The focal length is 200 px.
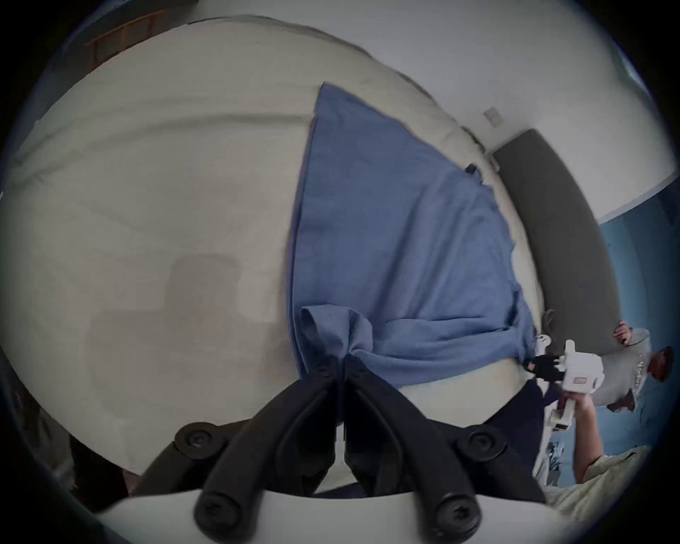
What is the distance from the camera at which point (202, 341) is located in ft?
0.324

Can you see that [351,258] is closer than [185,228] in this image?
No

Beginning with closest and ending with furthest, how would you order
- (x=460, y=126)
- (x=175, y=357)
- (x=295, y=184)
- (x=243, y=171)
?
(x=175, y=357) → (x=243, y=171) → (x=295, y=184) → (x=460, y=126)

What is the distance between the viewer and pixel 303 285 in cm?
14.7

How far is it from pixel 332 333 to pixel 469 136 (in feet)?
5.102

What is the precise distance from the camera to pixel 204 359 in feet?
0.316

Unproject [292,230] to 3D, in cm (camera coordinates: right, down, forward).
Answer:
(-3.8, -3.4, 15.3)

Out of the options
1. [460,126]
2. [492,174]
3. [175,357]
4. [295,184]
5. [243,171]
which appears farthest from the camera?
[460,126]

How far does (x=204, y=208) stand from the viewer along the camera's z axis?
120 mm

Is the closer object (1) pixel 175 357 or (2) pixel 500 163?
(1) pixel 175 357

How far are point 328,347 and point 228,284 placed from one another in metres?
0.076

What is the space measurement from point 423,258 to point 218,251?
214 millimetres

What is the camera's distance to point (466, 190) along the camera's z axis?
377 millimetres

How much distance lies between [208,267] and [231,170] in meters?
0.085

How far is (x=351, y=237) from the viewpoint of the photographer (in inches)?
7.49

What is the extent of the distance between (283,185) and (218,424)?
18.6 cm

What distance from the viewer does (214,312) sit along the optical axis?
0.108 metres

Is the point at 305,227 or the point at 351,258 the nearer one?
the point at 305,227

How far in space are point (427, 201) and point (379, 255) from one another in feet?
0.490

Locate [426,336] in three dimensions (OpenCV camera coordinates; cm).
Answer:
(9.3, 7.0, 19.9)

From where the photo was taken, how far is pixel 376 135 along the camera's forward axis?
0.274 metres

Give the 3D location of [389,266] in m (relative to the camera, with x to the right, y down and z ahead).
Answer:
(0.051, -0.006, 0.205)

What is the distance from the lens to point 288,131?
18.1 centimetres
